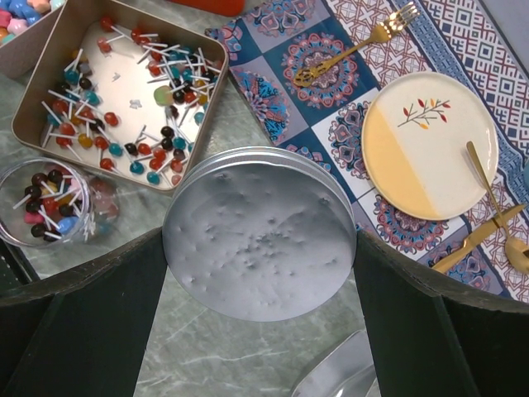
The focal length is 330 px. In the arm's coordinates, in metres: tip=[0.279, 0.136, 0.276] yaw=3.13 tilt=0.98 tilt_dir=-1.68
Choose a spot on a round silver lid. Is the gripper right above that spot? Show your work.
Round silver lid: pixel (261, 232)
Going straight down, the gripper lands at: (259, 237)
Offset right in the picture: about -0.001 m
Offset up in the picture: about 0.002 m
Picture right, in the arm's axes = (cos(yaw), sin(yaw)) = (cos(3.13), sin(3.13)) = (-1.000, 0.012)
Picture up, in the arm's axes = (-sin(yaw), cos(yaw)) = (-0.012, -1.000)
Move = offset right * picture right + offset up * picture up = -0.001 * (-1.000, 0.012) + 0.002 * (-0.012, -1.000) = (0.001, -0.002) m
Target = tip + move = (0.279, 0.136) + (0.001, -0.002) = (0.280, 0.134) m
Distance to move = sqrt(0.001^2 + (-0.002)^2) = 0.002 m
Lined up (within 0.02 m)? 0.002 < 0.02, so yes
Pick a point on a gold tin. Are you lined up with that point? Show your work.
Gold tin: pixel (125, 91)
Going straight down, the gripper lands at: (259, 237)
Offset right in the picture: about -0.141 m
Offset up in the picture: about 0.173 m
Picture right, in the arm's axes = (cos(yaw), sin(yaw)) = (cos(3.13), sin(3.13)) = (-1.000, 0.012)
Picture up, in the arm's axes = (-sin(yaw), cos(yaw)) = (-0.012, -1.000)
Move = offset right * picture right + offset up * picture up = -0.141 * (-1.000, 0.012) + 0.173 * (-0.012, -1.000) = (0.139, -0.175) m
Target = tip + move = (0.279, 0.136) + (0.139, -0.175) = (0.418, -0.039) m
Distance to move = sqrt(0.139^2 + (-0.175)^2) = 0.223 m
Lined up (within 0.02 m)? 0.223 >= 0.02, so no
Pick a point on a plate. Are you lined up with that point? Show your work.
Plate: pixel (431, 145)
Going straight down, the gripper lands at: (259, 237)
Offset right in the picture: about 0.269 m
Offset up in the picture: about 0.123 m
Picture right, in the arm's axes = (cos(yaw), sin(yaw)) = (cos(3.13), sin(3.13)) = (-1.000, 0.012)
Picture up, in the arm's axes = (-sin(yaw), cos(yaw)) = (-0.012, -1.000)
Move = offset right * picture right + offset up * picture up = 0.269 * (-1.000, 0.012) + 0.123 * (-0.012, -1.000) = (-0.270, -0.120) m
Target = tip + move = (0.279, 0.136) + (-0.270, -0.120) = (0.009, 0.016) m
Distance to move = sqrt((-0.270)^2 + (-0.120)^2) = 0.295 m
Lined up (within 0.02 m)? 0.295 >= 0.02, so no
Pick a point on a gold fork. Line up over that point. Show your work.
Gold fork: pixel (355, 46)
Going straight down, the gripper lands at: (259, 237)
Offset right in the picture: about 0.161 m
Offset up in the picture: about 0.259 m
Picture right, in the arm's axes = (cos(yaw), sin(yaw)) = (cos(3.13), sin(3.13)) = (-1.000, 0.012)
Picture up, in the arm's axes = (-sin(yaw), cos(yaw)) = (-0.012, -1.000)
Move = offset right * picture right + offset up * picture up = 0.161 * (-1.000, 0.012) + 0.259 * (-0.012, -1.000) = (-0.164, -0.257) m
Target = tip + move = (0.279, 0.136) + (-0.164, -0.257) = (0.115, -0.121) m
Distance to move = sqrt((-0.164)^2 + (-0.257)^2) = 0.305 m
Already lined up (within 0.02 m)? 0.305 >= 0.02, so no
